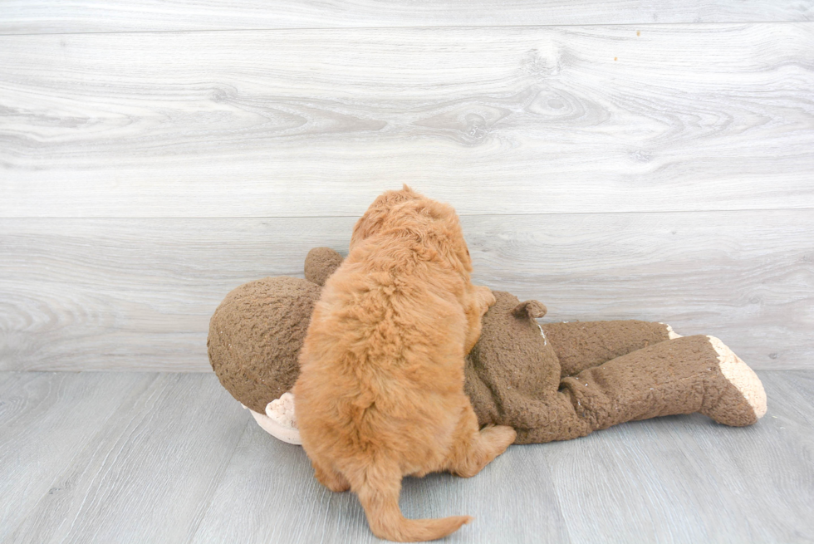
Input: At what distance from the camera does the brown teddy bear appear? Answer in inches.
Output: 30.8
